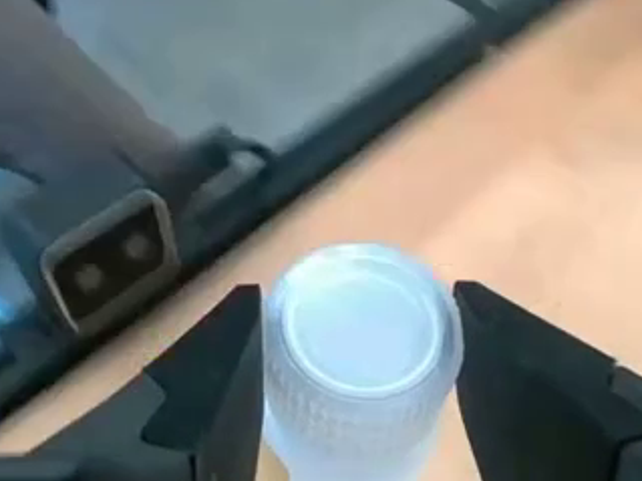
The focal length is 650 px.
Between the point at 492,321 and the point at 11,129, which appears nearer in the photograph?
the point at 492,321

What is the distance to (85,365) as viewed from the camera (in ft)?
0.765

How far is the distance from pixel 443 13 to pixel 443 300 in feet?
5.506

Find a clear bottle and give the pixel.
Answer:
[355, 373]

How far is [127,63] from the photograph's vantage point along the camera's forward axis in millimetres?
1471

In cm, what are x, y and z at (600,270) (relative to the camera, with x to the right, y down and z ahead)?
(11.4, 1.2, 26.9)

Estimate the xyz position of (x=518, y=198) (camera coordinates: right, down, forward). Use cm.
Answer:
(8.7, -1.9, 28.8)

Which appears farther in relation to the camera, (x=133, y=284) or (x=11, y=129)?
(x=11, y=129)

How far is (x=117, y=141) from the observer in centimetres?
68.6

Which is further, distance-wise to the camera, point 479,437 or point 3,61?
point 3,61

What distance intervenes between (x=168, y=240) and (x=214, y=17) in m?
1.486

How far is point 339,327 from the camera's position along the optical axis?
10.4cm

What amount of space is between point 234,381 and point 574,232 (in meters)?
0.237

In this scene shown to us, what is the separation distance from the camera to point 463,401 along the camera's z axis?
0.336ft

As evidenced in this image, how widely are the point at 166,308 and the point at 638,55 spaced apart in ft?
0.933

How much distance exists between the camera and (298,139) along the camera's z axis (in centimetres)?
30.0

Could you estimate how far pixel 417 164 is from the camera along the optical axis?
11.66 inches

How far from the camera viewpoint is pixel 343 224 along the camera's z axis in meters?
0.274
